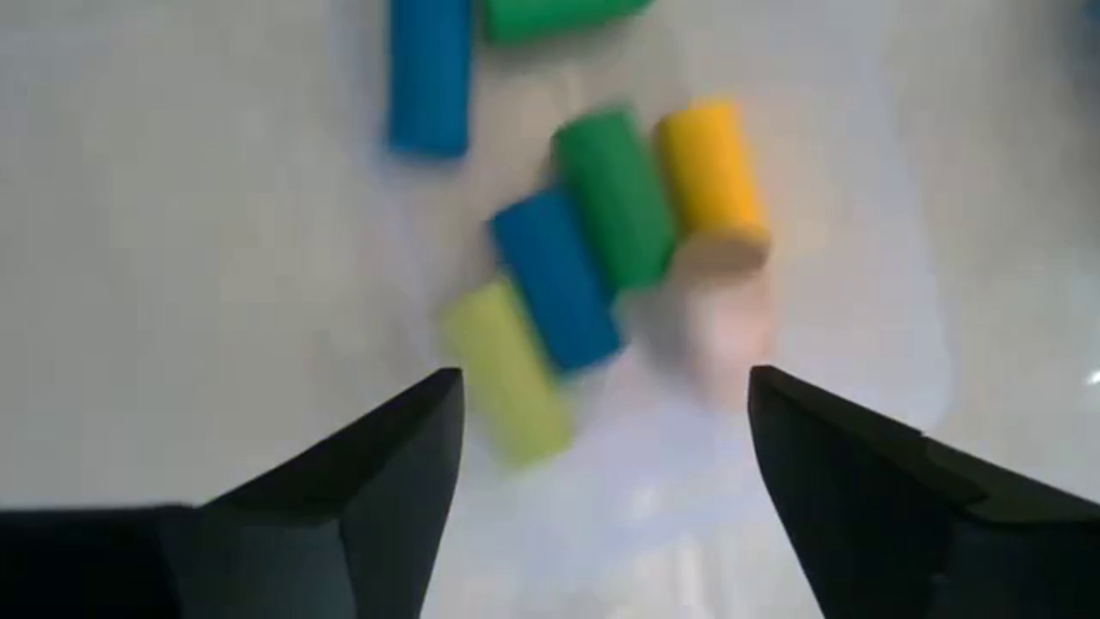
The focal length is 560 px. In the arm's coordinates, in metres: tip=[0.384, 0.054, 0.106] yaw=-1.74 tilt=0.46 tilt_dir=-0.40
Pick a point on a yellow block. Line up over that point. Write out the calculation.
Yellow block: at (490, 336)
Where the gripper would land: (553, 383)
Offset right in the image ≈ -0.022 m
Offset up in the image ≈ 0.016 m
Image right, in the arm's axes = (cos(yaw), sin(yaw)) = (cos(-1.74), sin(-1.74)) = (-0.168, -0.986)
Image up, in the arm's axes = (-sin(yaw), cos(yaw)) = (0.986, -0.168)
Move = offset right × image right + offset up × image up = -0.022 × (-0.168, -0.986) + 0.016 × (0.986, -0.168) = (0.019, 0.019) m
Target = tip + move = (0.384, 0.054) + (0.019, 0.019) = (0.403, 0.073) m
Distance to move = √(0.019² + 0.019²) = 0.027 m
Lined up to begin with (within 0.02 m)? 0.027 ≥ 0.02, so no
